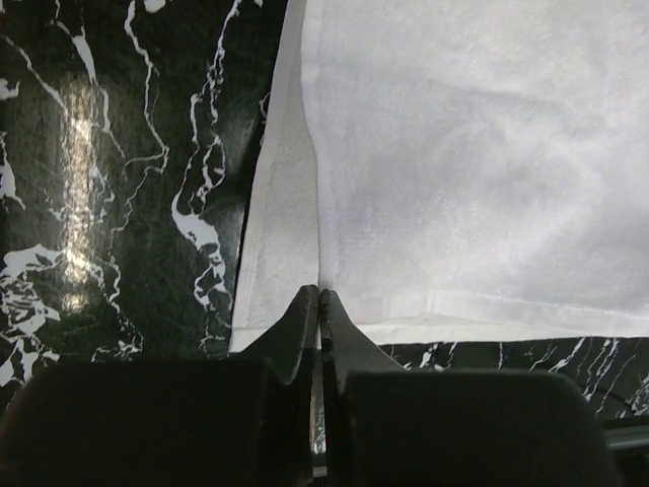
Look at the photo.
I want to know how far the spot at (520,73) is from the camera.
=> 23 cm
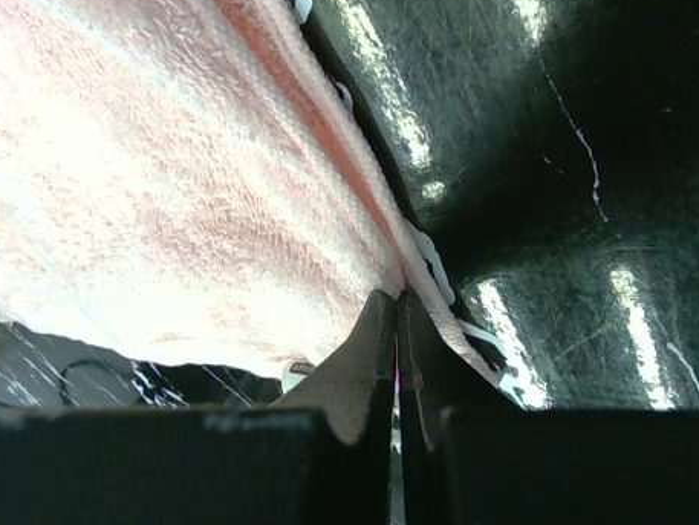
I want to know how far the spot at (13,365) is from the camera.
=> 47 cm
